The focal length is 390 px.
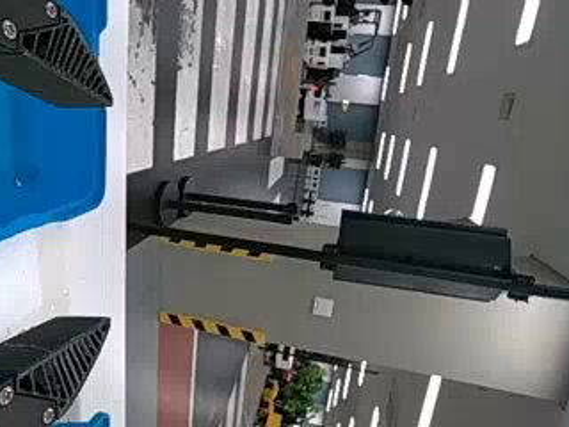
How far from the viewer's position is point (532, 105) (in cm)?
354.8

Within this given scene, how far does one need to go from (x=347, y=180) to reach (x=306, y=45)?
4.576m

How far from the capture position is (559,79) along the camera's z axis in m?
3.198

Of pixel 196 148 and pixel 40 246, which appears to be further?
pixel 196 148

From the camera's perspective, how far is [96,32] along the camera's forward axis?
15.68 inches

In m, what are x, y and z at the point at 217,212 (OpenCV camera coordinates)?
(-0.456, -0.006, 2.583)

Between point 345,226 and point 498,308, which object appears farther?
point 498,308

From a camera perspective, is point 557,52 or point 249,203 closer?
point 249,203

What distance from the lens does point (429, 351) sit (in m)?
2.572

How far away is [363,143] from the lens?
38.321 feet

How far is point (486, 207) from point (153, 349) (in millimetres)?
3500

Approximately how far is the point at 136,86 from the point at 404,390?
525.3cm

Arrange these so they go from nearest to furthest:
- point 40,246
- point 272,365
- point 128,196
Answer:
1. point 40,246
2. point 128,196
3. point 272,365

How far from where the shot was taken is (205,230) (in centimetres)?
272.3

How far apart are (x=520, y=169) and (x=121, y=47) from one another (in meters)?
3.809

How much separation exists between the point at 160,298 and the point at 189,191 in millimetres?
844

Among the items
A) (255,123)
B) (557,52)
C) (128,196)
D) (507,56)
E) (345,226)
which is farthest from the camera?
(255,123)

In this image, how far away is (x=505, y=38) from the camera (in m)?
4.315

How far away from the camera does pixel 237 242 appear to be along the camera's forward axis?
1.782m

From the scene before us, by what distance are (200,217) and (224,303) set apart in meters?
0.697

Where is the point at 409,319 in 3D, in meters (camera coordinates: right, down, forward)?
(0.793, 0.678, 2.536)

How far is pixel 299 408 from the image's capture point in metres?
10.014

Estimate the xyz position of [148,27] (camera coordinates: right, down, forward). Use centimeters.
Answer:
(-74.9, -102.5, 204.4)
